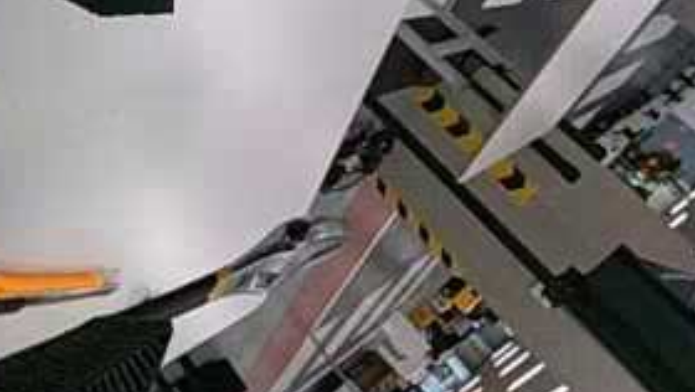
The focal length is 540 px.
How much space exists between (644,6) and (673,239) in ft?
6.011

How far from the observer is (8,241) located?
16.97 inches

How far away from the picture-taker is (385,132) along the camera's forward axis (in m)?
2.843

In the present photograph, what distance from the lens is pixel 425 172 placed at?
9.545ft

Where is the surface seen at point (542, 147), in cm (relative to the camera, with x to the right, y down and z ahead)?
(89.9, -22.4, 243.1)

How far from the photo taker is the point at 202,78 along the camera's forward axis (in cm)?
43.3

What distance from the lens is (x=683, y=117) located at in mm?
11944

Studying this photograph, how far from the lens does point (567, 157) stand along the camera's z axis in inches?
109.84

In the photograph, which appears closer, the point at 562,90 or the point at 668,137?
the point at 562,90

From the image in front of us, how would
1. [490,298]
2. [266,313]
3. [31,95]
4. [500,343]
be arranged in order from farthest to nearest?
[500,343]
[266,313]
[490,298]
[31,95]

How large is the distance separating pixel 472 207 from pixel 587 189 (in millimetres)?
1151

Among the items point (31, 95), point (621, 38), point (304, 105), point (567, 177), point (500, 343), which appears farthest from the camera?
point (500, 343)

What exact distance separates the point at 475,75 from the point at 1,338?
2869 millimetres

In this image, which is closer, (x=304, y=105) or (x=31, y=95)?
(x=31, y=95)

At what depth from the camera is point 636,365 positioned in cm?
161.7

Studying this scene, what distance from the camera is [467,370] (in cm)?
1132.5

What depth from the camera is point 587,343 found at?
8.420ft

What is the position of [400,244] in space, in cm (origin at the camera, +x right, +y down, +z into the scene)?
(55.9, 49.5, 560.4)

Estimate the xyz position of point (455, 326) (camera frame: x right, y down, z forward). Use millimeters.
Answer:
(2215, 2652, 11052)

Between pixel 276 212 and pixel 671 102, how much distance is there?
13.755 m

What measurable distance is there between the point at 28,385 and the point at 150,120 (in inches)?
10.76

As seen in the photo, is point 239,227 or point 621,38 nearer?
point 239,227

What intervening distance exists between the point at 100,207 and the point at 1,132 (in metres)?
0.137
